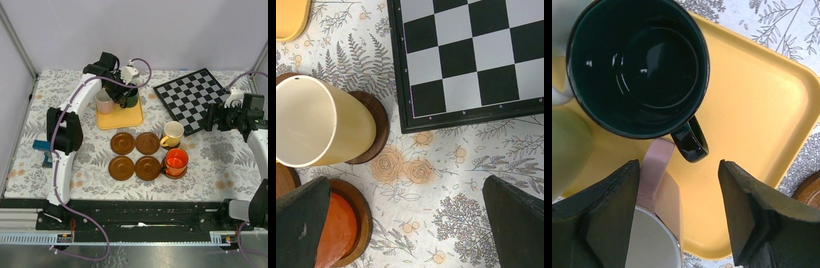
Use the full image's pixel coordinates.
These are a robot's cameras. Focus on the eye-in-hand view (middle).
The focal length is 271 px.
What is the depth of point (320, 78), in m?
0.36
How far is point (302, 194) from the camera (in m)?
0.11
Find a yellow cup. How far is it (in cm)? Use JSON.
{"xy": [309, 120], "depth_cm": 27.1}
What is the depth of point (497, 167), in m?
0.28
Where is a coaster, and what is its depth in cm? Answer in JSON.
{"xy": [382, 131], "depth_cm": 31.9}
